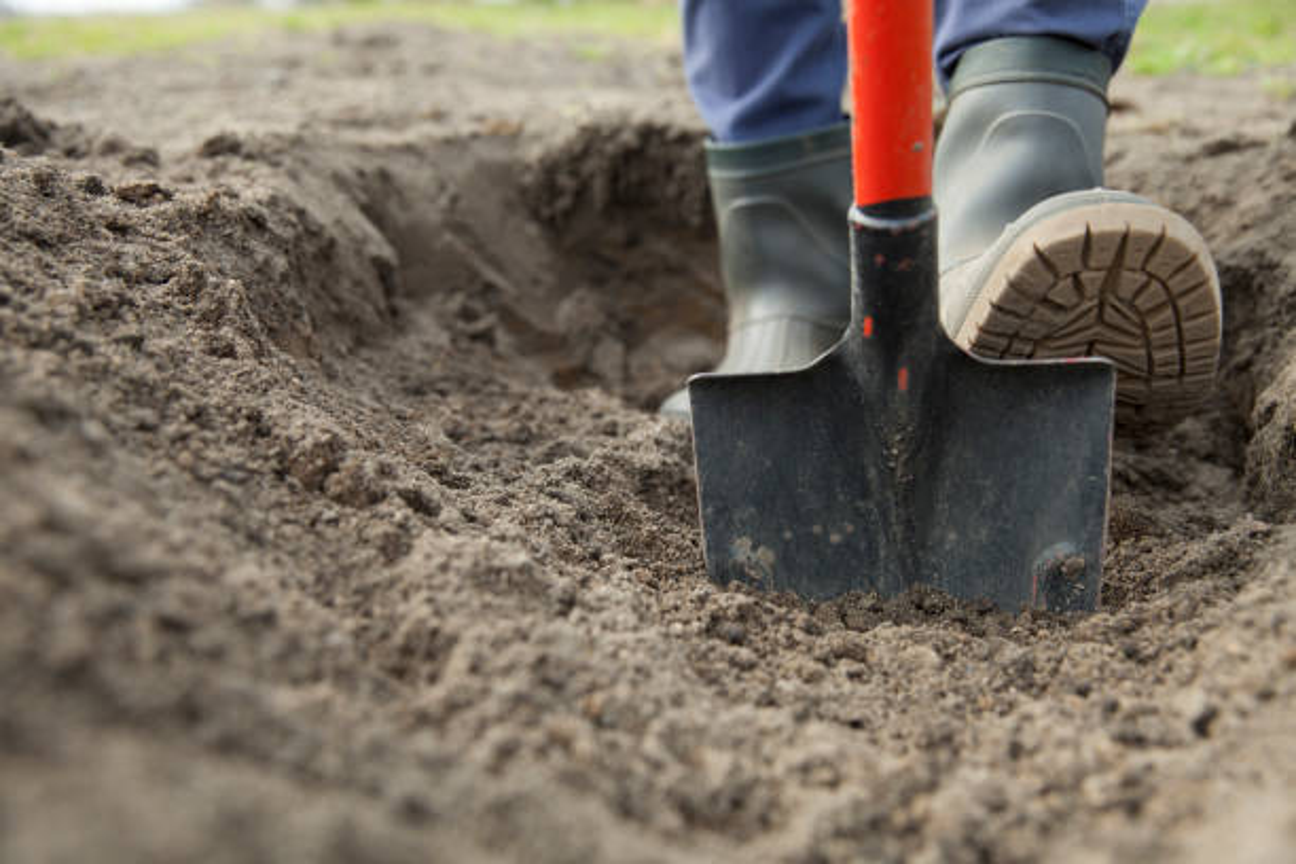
**the metal shovel blade, width
Options: 111 millimetres | 195 millimetres**
195 millimetres

**I'm about to grab the green rubber boot at (1066, 234). How wide is it?
Options: 66 millimetres | 195 millimetres | 113 millimetres | 336 millimetres**
113 millimetres

